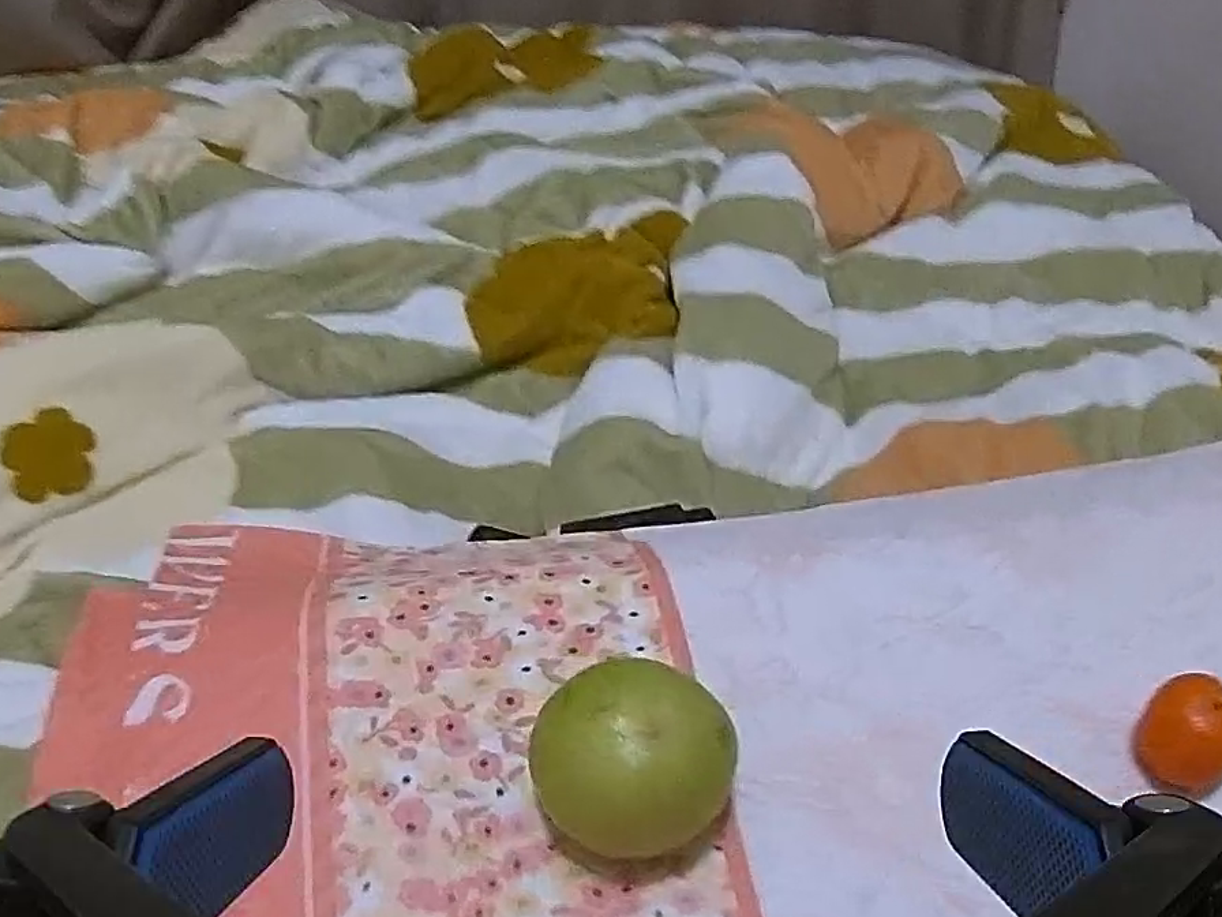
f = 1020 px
What are the camera-frame x, y, z coordinates of the green apple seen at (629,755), in m? The axes are x forward, y left, z up.
Answer: (0.238, -0.003, -0.056)
